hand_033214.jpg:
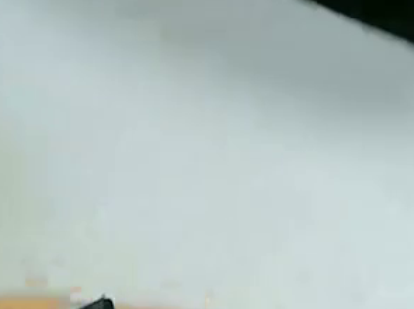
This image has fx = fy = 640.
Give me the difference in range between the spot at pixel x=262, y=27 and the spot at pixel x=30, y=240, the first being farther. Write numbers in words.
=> eighty-eight millimetres
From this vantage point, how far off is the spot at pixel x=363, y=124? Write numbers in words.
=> four hundred thirty-seven millimetres
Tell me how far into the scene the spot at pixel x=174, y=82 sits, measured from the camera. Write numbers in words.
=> four hundred thirty millimetres
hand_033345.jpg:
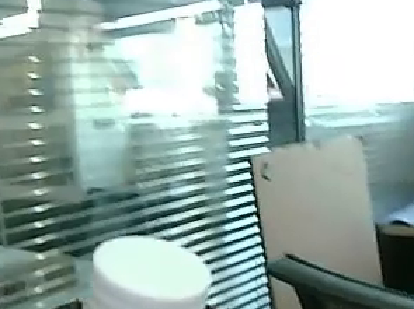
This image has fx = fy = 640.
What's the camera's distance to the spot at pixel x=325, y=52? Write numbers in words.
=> one thousand four hundred twenty-six millimetres
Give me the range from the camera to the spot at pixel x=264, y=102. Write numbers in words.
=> one thousand two hundred sixty-seven millimetres
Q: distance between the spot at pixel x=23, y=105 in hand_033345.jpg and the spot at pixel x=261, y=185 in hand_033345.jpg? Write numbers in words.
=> four hundred twenty-three millimetres
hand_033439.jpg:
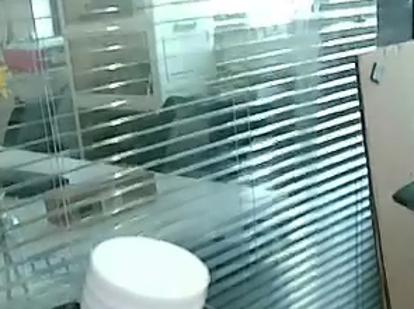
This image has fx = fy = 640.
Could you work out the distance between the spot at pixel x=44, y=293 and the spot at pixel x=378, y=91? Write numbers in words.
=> five hundred seventy-seven millimetres
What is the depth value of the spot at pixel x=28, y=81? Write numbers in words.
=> seven hundred six millimetres
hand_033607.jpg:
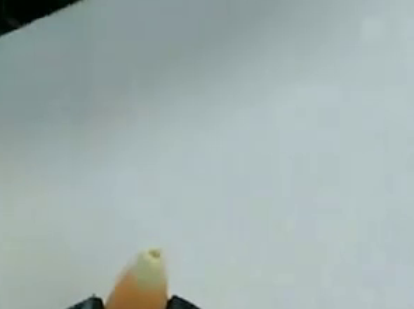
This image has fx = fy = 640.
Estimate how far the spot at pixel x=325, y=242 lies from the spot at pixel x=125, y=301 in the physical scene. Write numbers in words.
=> two hundred seven millimetres
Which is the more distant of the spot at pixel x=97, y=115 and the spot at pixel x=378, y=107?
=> the spot at pixel x=97, y=115
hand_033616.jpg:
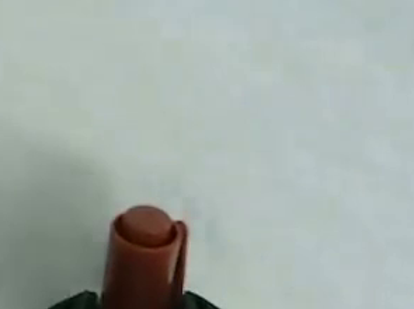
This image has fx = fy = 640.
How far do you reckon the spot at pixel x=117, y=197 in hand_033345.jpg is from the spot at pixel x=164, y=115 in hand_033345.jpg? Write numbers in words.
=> one hundred seventy millimetres
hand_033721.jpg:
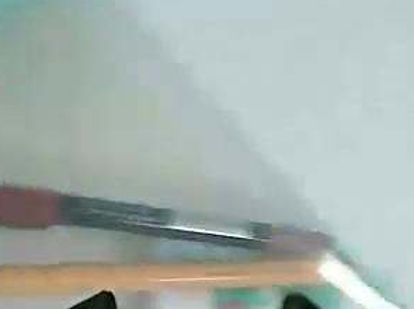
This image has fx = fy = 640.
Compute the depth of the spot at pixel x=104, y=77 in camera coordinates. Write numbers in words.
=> two hundred fifty-eight millimetres
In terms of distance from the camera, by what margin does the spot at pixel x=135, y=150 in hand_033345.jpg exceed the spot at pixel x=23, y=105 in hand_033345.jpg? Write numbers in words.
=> one hundred sixty-four millimetres
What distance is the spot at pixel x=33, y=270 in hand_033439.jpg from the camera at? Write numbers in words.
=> seven hundred twenty-one millimetres
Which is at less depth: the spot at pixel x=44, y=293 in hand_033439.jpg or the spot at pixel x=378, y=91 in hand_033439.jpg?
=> the spot at pixel x=44, y=293 in hand_033439.jpg
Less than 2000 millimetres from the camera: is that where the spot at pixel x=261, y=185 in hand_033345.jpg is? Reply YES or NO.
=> YES
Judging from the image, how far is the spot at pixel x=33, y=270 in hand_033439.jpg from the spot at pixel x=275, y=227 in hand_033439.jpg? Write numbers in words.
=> four hundred forty-nine millimetres
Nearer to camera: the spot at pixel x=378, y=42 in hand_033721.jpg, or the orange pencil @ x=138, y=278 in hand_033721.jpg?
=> the orange pencil @ x=138, y=278 in hand_033721.jpg
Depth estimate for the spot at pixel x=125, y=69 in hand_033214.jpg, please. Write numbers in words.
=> four hundred twenty-nine millimetres
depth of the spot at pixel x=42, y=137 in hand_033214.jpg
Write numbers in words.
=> four hundred one millimetres
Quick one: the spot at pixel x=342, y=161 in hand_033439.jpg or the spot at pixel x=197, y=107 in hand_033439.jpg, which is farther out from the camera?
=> the spot at pixel x=342, y=161 in hand_033439.jpg
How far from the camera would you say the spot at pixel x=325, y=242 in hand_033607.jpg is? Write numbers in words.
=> three hundred twenty-two millimetres
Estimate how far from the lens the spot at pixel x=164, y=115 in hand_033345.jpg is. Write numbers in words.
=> one thousand fifty-five millimetres
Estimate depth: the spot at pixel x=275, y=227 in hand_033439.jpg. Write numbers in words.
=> one thousand forty-two millimetres
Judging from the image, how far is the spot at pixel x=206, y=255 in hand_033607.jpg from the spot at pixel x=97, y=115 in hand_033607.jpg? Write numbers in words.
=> one hundred eighteen millimetres
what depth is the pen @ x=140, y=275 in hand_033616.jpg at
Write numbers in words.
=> one hundred fifteen millimetres
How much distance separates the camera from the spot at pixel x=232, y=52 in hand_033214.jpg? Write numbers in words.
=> four hundred forty-six millimetres
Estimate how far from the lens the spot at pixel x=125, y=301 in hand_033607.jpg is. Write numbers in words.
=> one hundred twenty-nine millimetres
